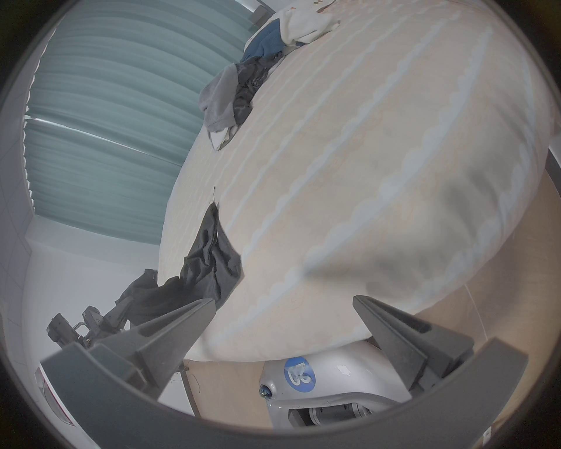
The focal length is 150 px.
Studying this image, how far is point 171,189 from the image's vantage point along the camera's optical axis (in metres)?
1.65

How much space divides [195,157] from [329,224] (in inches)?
36.07

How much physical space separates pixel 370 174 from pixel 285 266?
117 millimetres

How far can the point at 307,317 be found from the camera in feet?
0.41

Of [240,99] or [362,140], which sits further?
[240,99]

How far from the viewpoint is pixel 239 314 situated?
0.19 m

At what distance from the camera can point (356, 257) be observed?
108mm

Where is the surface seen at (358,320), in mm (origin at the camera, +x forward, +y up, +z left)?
(99, -76, -62)

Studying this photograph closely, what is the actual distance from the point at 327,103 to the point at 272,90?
21.5cm

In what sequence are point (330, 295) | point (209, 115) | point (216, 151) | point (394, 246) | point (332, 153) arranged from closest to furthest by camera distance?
point (394, 246)
point (330, 295)
point (332, 153)
point (209, 115)
point (216, 151)

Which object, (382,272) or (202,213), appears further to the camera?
(202,213)

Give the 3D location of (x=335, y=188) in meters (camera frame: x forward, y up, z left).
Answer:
(0.133, 0.033, -0.050)

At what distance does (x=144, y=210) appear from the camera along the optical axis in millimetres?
1667

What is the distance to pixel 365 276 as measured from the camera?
0.10 meters

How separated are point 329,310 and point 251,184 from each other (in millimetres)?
205

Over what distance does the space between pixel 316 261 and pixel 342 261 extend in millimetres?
24

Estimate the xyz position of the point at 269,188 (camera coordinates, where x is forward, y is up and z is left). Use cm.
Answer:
(20.1, 4.9, 1.4)

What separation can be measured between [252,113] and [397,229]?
396 mm

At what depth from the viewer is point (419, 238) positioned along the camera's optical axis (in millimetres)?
80

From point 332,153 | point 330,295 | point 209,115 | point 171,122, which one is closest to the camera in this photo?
point 330,295

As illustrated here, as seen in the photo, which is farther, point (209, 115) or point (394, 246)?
point (209, 115)

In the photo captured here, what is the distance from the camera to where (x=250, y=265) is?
0.20m

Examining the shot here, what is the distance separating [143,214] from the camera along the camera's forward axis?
66.76 inches
